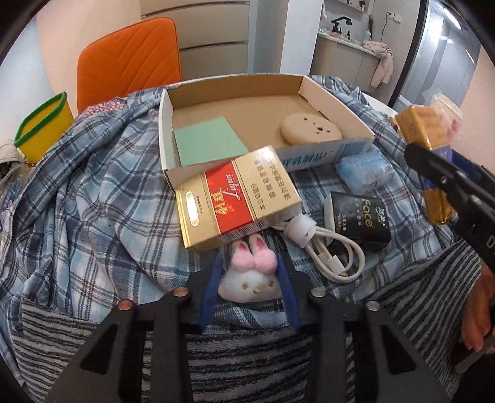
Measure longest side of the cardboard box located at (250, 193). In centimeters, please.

8.6

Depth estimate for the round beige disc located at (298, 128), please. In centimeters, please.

21.3

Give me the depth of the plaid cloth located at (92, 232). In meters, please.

0.129

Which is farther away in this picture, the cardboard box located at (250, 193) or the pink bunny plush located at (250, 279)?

cardboard box

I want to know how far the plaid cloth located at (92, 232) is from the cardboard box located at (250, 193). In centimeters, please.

14.6

